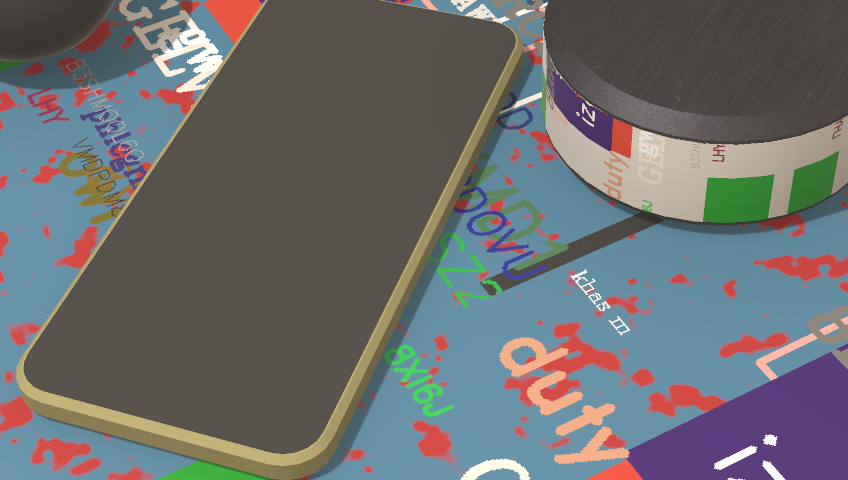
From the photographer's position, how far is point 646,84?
38.3cm

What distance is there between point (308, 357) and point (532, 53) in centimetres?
12.6

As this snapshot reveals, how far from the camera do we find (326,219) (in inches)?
15.52

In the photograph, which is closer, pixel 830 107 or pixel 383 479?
pixel 383 479

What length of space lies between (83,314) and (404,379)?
0.246 ft

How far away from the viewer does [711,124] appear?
1.229ft

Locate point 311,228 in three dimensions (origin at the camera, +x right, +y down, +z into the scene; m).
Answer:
(-0.027, -0.003, 0.392)

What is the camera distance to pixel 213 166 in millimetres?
409

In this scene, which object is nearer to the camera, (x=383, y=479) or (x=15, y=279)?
(x=383, y=479)

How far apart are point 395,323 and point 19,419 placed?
0.087 metres

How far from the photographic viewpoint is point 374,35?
17.44 inches

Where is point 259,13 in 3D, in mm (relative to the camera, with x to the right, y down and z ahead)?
(-45, -62, 452)

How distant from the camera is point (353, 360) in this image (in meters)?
0.363

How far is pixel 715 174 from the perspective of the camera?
38.2cm

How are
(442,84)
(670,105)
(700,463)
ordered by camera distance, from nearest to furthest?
(700,463) < (670,105) < (442,84)

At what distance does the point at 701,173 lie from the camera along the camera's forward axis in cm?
38.2

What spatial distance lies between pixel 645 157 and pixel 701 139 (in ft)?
0.051

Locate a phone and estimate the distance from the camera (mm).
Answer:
(277, 236), 391 mm
